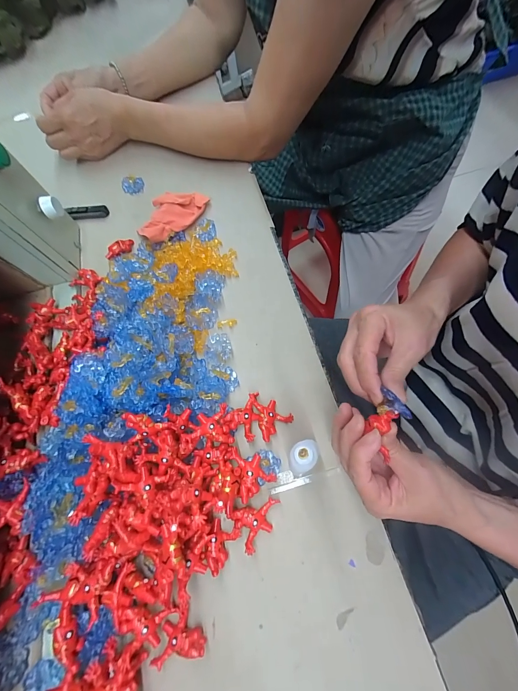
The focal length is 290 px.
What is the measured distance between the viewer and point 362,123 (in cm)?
47.5

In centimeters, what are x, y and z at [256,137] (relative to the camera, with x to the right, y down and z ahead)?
(-0.2, -29.0, 40.5)

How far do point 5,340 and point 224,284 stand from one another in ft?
0.88

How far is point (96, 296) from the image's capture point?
1.267 ft

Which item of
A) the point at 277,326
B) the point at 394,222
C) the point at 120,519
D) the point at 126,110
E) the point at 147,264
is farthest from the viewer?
the point at 394,222

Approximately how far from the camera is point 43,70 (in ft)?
2.23

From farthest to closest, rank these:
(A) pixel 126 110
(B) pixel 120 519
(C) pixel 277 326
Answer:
(A) pixel 126 110
(C) pixel 277 326
(B) pixel 120 519

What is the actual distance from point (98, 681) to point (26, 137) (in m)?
0.78

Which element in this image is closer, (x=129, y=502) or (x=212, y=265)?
(x=129, y=502)

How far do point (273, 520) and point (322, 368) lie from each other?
160 mm

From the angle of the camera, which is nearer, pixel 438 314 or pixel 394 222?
pixel 438 314

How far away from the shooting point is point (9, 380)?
1.134ft

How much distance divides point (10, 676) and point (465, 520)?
39.1 cm

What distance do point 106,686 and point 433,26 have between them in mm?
787

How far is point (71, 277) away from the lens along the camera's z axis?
39.4 centimetres

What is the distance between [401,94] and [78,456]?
0.64 m

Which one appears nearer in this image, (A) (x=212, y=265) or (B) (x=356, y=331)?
(B) (x=356, y=331)

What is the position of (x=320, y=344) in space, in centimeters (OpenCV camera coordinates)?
(10.3, -0.2, 48.0)

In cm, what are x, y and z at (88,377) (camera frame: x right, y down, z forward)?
(-16.8, 3.1, 29.8)

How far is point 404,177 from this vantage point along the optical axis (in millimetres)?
498

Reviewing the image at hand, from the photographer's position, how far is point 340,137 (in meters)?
0.51

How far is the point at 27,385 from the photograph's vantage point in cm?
32.6

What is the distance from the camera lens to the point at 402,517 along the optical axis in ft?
0.76
